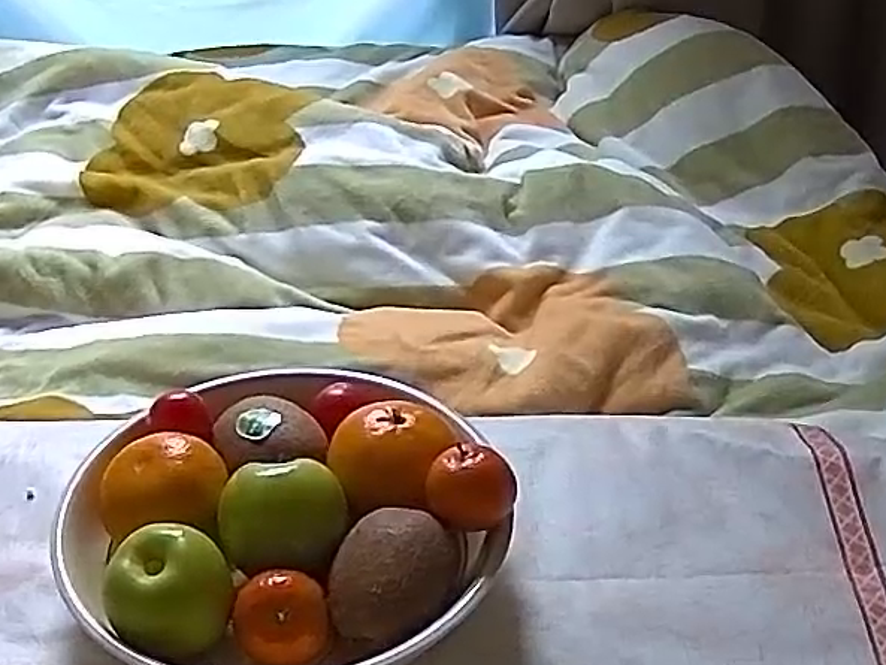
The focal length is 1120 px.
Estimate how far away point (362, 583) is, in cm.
43.7
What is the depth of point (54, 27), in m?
1.580
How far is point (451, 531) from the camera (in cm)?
46.3
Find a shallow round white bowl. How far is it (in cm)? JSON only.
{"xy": [76, 544], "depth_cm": 46.6}
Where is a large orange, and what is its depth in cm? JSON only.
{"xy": [168, 477], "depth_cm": 46.7}
